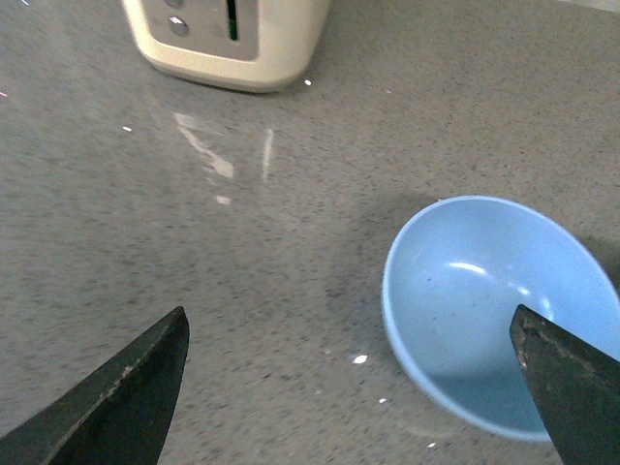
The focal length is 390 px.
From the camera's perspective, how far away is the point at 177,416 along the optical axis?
0.213 meters

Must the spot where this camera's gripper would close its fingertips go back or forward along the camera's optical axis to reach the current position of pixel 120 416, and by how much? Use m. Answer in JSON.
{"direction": "back", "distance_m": 0.032}

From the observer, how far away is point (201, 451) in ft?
0.677

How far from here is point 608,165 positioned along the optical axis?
35.0 cm

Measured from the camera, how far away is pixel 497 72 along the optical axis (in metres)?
0.399

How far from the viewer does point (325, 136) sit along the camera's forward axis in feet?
1.071

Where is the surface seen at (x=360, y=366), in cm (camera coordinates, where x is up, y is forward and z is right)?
(-7.9, 23.7, 3.1)

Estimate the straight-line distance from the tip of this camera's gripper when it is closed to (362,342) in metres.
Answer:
0.152

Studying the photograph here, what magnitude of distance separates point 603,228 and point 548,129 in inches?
4.32

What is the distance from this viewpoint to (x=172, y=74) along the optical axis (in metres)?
0.325

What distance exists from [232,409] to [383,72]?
32.6 cm

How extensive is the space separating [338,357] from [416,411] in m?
0.055

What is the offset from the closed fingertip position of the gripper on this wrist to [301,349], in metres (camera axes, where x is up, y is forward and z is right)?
(-0.047, 0.136, -0.014)

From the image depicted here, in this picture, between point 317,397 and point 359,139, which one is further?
point 359,139

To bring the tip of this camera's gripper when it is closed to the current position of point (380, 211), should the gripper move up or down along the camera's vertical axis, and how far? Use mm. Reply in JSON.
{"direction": "up", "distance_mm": 42}

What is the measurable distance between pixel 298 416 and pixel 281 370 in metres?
0.027

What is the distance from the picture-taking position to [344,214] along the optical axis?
290mm

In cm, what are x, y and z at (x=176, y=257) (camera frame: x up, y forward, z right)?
(-1.3, 25.9, -8.9)

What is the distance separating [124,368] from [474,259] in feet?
0.791

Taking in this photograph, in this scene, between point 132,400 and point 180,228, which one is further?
point 180,228

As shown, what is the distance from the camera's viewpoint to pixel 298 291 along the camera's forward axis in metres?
0.256

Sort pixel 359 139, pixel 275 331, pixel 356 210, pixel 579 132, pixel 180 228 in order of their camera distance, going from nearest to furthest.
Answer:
pixel 275 331
pixel 180 228
pixel 356 210
pixel 359 139
pixel 579 132

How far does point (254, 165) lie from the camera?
0.996ft

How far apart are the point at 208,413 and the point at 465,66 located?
39.7 centimetres

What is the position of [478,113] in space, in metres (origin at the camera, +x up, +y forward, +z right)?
(0.118, 0.364, 0.159)

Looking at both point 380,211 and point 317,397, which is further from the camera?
point 380,211

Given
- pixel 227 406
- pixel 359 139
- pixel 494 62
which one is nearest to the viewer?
pixel 227 406
